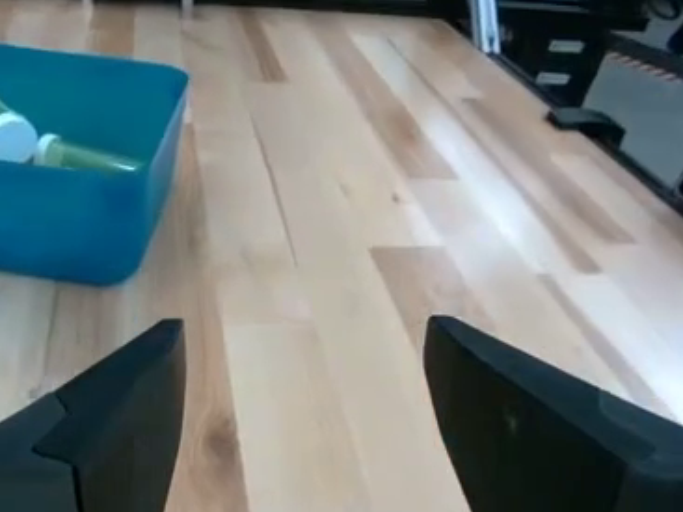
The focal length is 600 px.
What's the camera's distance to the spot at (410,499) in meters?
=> 0.225 m
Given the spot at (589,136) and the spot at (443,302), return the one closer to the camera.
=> the spot at (443,302)
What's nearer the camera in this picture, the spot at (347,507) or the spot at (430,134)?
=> the spot at (347,507)
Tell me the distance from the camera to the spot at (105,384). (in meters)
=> 0.075 m
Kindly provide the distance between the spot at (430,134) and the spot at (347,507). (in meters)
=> 0.326 m
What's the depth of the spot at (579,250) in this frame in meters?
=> 0.384 m
